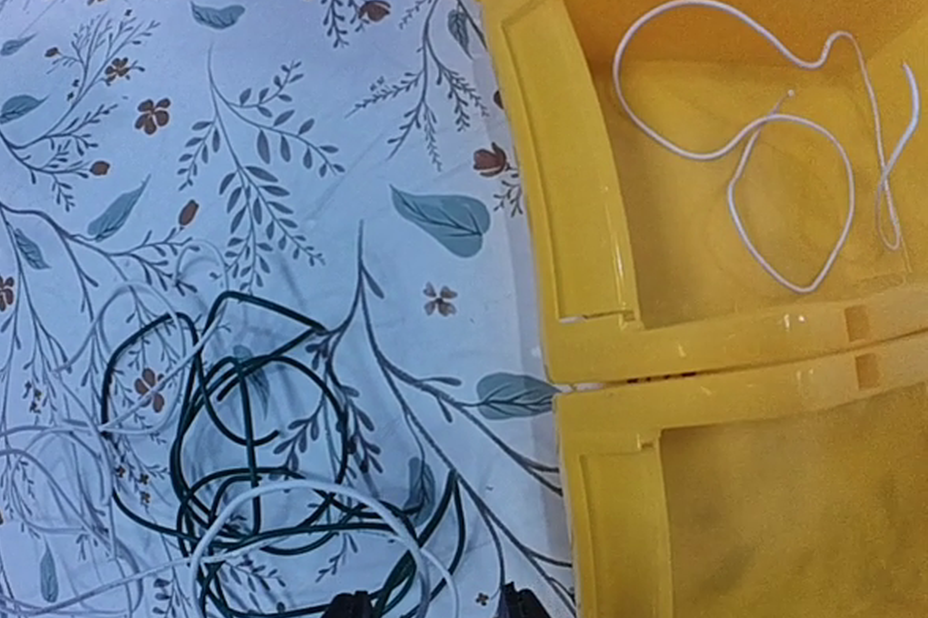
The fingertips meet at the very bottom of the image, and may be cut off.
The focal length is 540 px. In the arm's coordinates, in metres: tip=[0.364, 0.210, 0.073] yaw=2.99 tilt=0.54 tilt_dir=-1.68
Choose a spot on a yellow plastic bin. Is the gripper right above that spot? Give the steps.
Yellow plastic bin: at (652, 290)
Where the gripper would land: (437, 530)
Offset right in the image ≈ 0.071 m
Offset up in the image ≈ 0.073 m
Image right, in the arm's axes = (cos(yaw), sin(yaw)) = (cos(2.99), sin(2.99)) = (-0.989, 0.151)
Image up, in the arm's axes = (-sin(yaw), cos(yaw)) = (-0.151, -0.989)
Move = offset right · image right + offset up · image up = 0.071 · (-0.989, 0.151) + 0.073 · (-0.151, -0.989) = (-0.081, -0.061) m
New position = tip + move = (0.364, 0.210) + (-0.081, -0.061) = (0.283, 0.149) m
Length of the move = √((-0.081)² + (-0.061)²) = 0.101 m
Lined up (within 0.02 m)? 0.101 ≥ 0.02, so no
